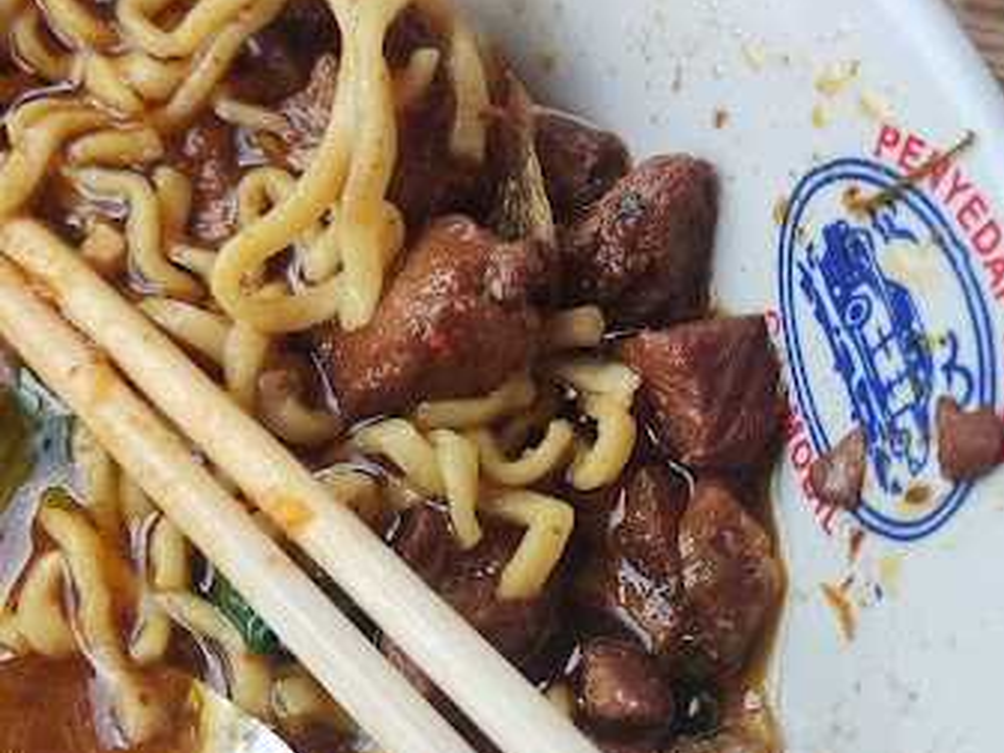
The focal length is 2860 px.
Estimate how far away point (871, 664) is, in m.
0.305
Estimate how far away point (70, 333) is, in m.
0.327
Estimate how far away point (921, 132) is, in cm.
29.7
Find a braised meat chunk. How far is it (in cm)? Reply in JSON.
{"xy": [443, 324], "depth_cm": 32.3}
